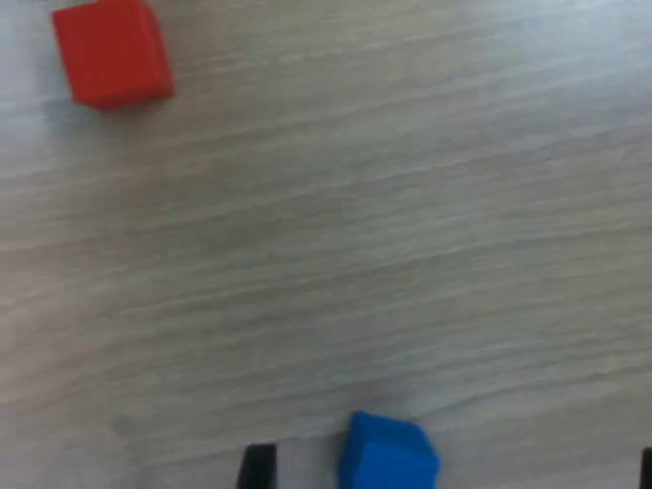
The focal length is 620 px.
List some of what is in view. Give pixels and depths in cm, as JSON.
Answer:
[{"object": "red cube", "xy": [111, 53], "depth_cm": 17.5}]

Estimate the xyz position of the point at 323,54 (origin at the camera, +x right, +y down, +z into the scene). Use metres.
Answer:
(-0.001, -0.063, 0.204)

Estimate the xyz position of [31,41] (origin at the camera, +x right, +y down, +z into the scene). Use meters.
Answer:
(-0.092, -0.064, 0.197)

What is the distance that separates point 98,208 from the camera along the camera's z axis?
0.676 ft

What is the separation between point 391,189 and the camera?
212 mm

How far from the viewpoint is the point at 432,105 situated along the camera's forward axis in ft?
0.69

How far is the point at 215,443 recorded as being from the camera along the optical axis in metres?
0.22

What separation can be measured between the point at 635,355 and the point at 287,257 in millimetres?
130

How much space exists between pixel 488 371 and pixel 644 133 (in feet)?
0.32

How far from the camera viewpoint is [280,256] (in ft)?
0.70

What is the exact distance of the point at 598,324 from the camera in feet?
0.73

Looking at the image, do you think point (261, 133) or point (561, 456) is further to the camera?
point (561, 456)

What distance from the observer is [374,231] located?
214 mm

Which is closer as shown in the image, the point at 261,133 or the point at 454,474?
the point at 261,133

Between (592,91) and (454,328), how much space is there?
9.3 cm

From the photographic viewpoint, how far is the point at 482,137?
212 mm

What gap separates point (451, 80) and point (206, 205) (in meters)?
0.09
